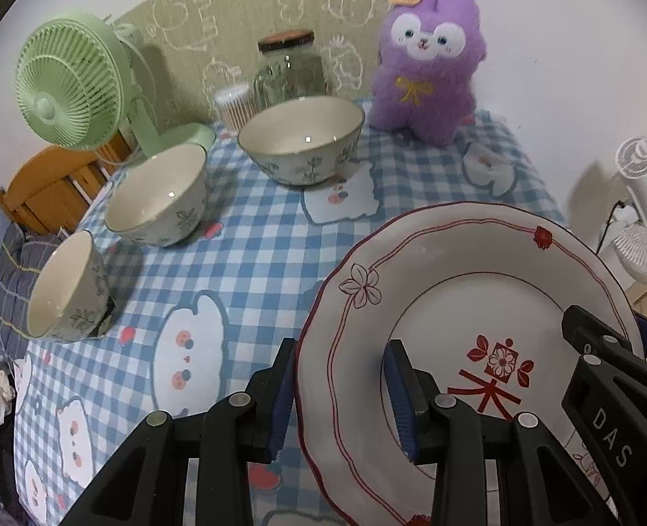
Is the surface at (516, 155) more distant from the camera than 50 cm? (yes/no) No.
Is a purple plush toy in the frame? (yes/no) Yes.
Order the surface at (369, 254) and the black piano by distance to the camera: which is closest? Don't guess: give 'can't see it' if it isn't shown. can't see it
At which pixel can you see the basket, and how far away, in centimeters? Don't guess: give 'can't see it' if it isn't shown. can't see it
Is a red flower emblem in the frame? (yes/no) Yes.
